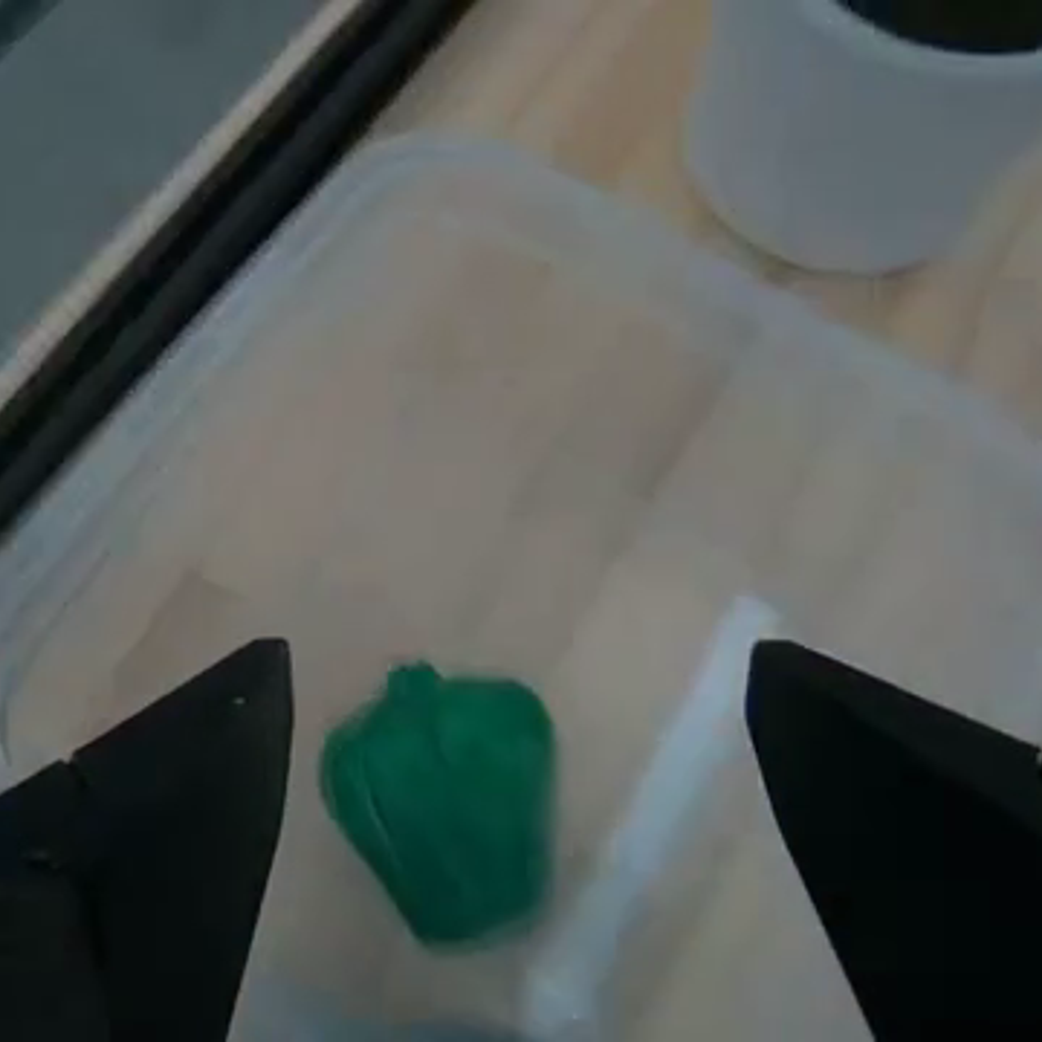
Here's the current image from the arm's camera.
(1) Quick one: is the dark green toy at (438, 768) under 0.72 inches wide?
Solution: No
